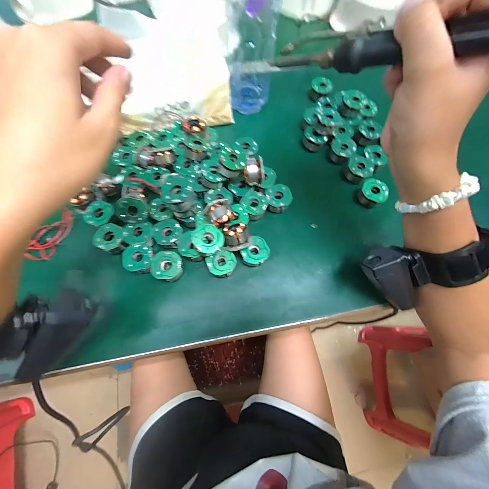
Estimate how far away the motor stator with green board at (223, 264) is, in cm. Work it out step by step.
Edges: (205, 262), (237, 262)
Physical span: about 3.6 cm
Span in the image = 237 - 205 = 32 px
Focal length: about 230 px
Depth = focal length * physical span / span in the image = 230 * 3.6 / 32 = 25.9 cm
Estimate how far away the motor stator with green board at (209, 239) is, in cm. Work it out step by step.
Edges: (191, 239), (224, 239)
Physical span: about 3.5 cm
Span in the image = 224 - 191 = 33 px
Depth = focal length * physical span / span in the image = 230 * 3.5 / 33 = 24.4 cm
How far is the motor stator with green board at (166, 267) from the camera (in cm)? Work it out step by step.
Edges: (150, 269), (183, 269)
Physical span: about 3.7 cm
Span in the image = 183 - 150 = 33 px
Depth = focal length * physical span / span in the image = 230 * 3.7 / 33 = 25.8 cm
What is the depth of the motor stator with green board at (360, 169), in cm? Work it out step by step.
Edges: (367, 158), (347, 180)
Physical span: about 4.0 cm
Span in the image = sqrt((367 - 347)^2 + (180 - 158)^2) = 30 px
Depth = focal length * physical span / span in the image = 230 * 4.0 / 30 = 30.7 cm
